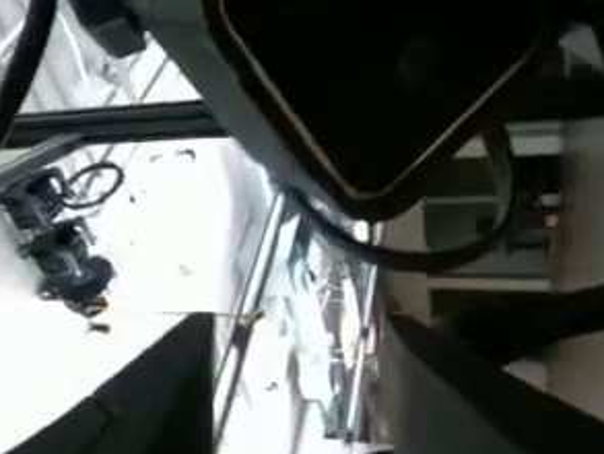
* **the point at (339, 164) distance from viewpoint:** 11.2 centimetres
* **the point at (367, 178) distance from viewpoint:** 11.5 centimetres
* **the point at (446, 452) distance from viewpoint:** 8.2 centimetres
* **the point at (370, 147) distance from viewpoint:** 11.4 centimetres
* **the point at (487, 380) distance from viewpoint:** 8.1 centimetres
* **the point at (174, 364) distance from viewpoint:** 8.3 centimetres
